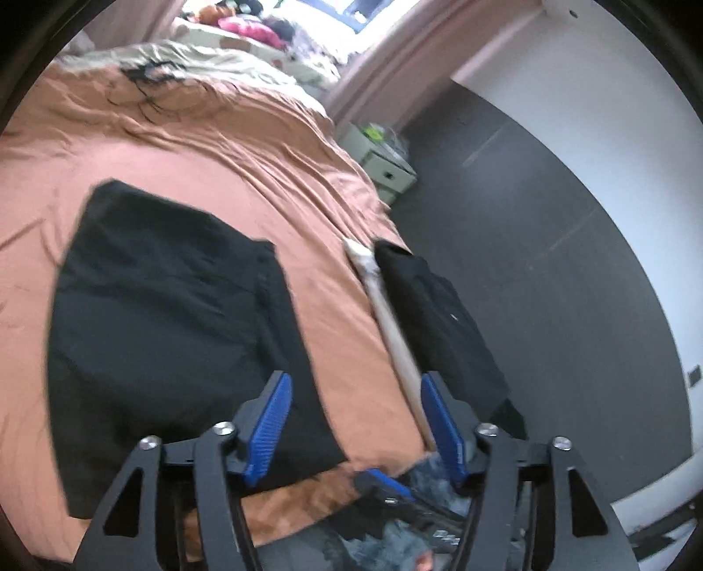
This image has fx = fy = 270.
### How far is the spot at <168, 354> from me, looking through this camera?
approx. 7.5 inches

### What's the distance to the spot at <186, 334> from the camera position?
approx. 8.4 inches

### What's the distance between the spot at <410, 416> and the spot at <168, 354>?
approx. 14.0 inches

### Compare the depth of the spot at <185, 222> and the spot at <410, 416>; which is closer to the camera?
the spot at <185, 222>

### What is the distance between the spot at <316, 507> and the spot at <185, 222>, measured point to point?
approx. 14.0 inches

